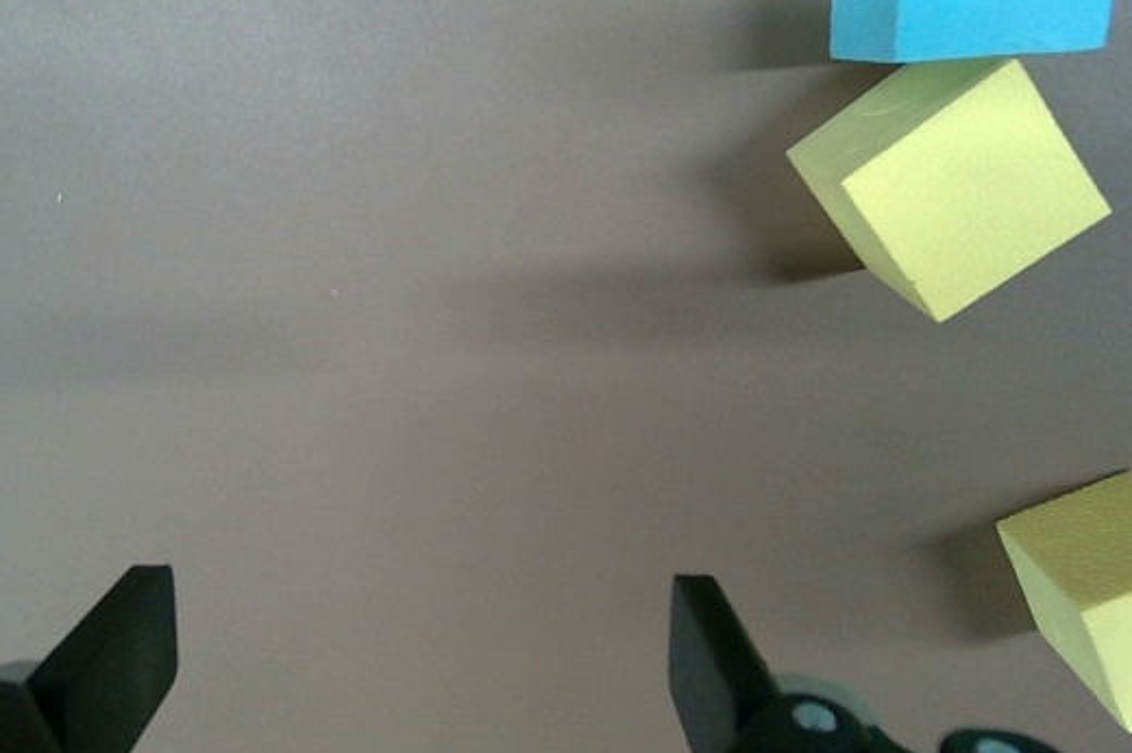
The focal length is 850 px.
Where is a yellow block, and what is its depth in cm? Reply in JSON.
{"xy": [952, 179], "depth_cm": 26.0}
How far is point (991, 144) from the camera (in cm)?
25.6
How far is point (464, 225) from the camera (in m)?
0.339
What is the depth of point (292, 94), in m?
0.328
